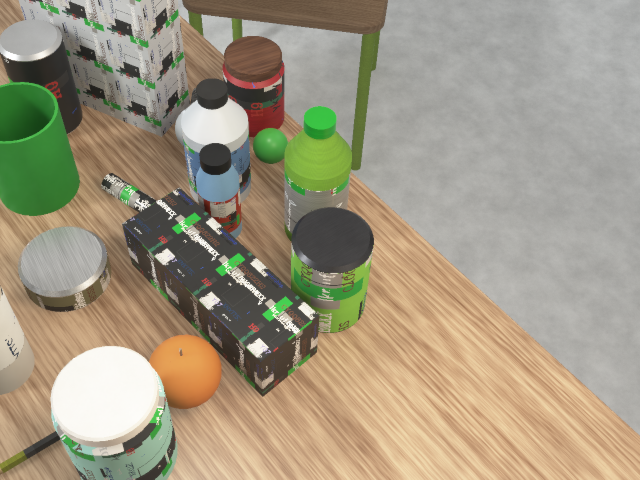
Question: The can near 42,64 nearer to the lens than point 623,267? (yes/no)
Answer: yes

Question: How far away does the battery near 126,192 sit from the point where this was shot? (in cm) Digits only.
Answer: 87.6

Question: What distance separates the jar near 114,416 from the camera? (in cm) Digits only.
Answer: 61.0

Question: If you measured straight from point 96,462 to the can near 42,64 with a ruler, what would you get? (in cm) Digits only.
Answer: 43.8

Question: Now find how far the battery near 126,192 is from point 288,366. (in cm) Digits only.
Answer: 26.9

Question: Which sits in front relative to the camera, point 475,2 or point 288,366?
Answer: point 288,366

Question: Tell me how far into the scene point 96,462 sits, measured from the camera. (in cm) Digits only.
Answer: 62.4

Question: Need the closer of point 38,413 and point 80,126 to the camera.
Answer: point 38,413

